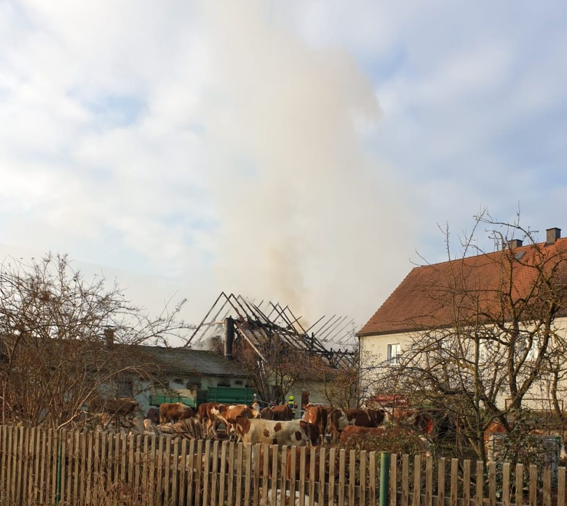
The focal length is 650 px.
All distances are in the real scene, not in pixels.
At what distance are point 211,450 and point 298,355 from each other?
31.7 m

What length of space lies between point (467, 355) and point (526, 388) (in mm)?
1299

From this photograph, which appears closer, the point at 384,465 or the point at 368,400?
the point at 384,465

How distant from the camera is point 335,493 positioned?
21.7 feet

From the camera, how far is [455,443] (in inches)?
391

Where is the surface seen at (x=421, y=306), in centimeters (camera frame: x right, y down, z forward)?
(747, 293, 3529)

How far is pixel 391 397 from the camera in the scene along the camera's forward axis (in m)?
11.2

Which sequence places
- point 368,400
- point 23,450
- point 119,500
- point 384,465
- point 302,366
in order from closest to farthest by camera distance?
1. point 384,465
2. point 119,500
3. point 23,450
4. point 368,400
5. point 302,366

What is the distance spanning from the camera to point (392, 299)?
1526 inches

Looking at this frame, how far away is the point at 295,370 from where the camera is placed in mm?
36458

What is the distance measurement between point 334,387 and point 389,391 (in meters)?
14.8

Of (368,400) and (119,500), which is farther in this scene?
(368,400)

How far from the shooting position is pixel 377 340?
36.9 m

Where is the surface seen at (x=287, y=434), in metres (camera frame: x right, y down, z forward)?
(0.09, 4.31, 15.41)

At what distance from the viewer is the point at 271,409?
21.7m

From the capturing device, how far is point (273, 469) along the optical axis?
6.94 m

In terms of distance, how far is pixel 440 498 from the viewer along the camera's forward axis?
5.85 metres

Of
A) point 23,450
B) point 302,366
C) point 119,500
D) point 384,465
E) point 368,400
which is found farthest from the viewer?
point 302,366

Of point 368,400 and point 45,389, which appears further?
point 368,400

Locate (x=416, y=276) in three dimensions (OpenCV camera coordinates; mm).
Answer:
(7946, 1385, 38952)

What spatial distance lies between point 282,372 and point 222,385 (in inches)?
204

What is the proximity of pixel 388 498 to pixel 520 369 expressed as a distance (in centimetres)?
487

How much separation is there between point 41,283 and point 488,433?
753 cm
